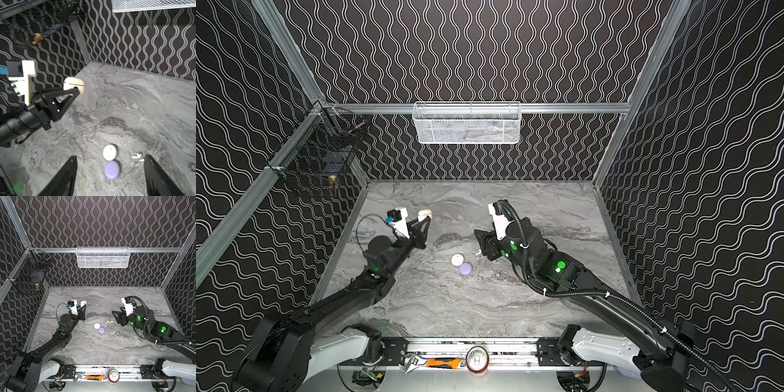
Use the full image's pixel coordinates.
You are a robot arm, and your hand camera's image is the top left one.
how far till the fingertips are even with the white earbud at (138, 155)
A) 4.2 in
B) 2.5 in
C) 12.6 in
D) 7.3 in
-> D
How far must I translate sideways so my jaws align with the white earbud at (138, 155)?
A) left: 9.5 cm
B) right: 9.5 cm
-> B
